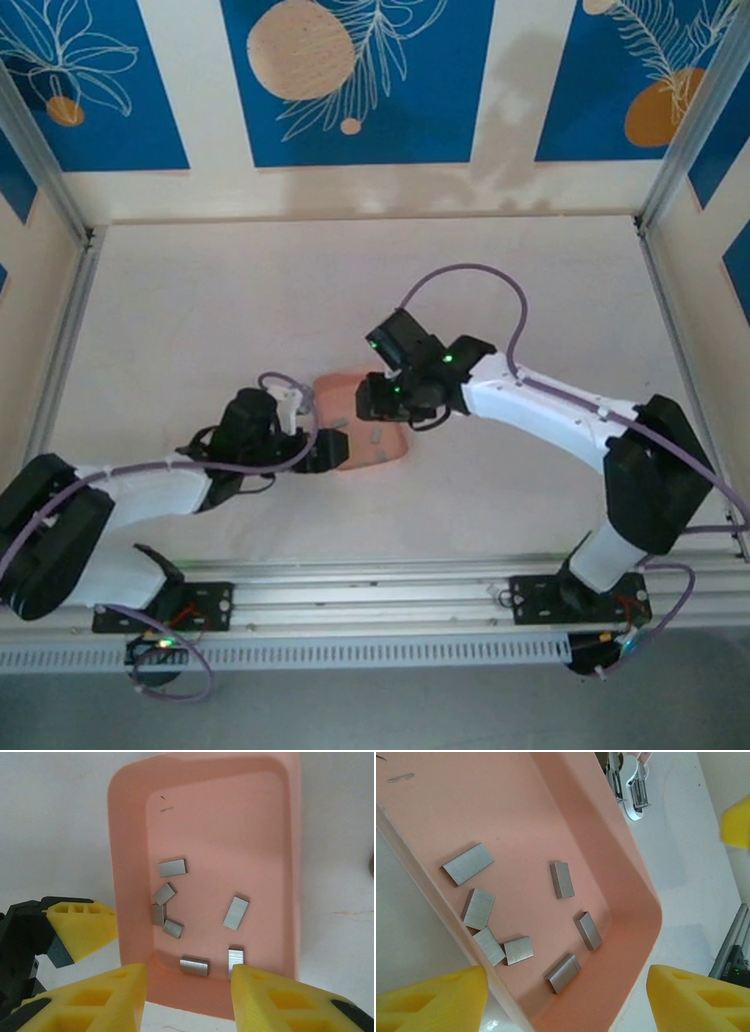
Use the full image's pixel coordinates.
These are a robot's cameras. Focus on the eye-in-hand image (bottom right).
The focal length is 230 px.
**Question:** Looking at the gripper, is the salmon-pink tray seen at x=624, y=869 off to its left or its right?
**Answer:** Right.

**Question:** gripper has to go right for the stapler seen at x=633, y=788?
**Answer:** Yes.

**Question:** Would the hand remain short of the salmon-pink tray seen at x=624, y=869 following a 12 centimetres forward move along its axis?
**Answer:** No.

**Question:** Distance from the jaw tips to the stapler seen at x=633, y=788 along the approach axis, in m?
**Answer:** About 0.205 metres.

